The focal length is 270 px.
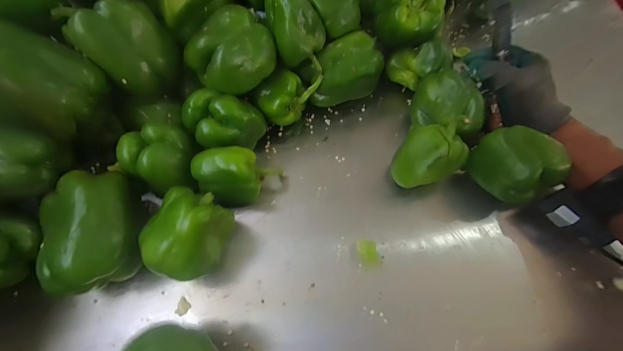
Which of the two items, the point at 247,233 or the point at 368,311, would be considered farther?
the point at 247,233

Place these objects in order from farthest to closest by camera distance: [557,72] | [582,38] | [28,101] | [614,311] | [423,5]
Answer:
1. [557,72]
2. [582,38]
3. [423,5]
4. [614,311]
5. [28,101]

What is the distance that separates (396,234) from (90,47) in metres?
0.403

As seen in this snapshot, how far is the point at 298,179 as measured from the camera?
0.372 m

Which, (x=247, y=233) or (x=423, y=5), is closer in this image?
(x=247, y=233)

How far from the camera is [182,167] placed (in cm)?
31.5

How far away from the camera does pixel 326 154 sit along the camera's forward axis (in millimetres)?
391

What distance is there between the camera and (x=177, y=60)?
35.7cm

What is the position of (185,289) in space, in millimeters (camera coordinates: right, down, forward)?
(-142, 128, 307)

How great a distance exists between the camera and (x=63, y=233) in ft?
0.833

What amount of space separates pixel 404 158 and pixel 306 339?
236 millimetres

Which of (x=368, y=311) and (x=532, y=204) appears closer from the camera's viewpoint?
(x=368, y=311)

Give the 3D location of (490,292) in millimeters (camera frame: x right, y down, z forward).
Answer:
(208, 136, 316)

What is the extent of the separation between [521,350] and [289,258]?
268 mm

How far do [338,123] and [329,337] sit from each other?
0.285 metres

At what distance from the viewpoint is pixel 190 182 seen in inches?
12.68

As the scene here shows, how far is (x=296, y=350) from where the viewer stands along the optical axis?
285 mm

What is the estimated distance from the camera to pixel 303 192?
363mm

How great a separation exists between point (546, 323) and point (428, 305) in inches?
5.09

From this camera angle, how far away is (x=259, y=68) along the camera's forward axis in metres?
0.337

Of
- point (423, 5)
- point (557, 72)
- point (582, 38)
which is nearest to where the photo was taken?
point (423, 5)

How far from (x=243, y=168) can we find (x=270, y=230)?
8.5cm

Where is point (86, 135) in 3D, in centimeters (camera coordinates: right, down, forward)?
(-28.6, -5.1, 34.7)
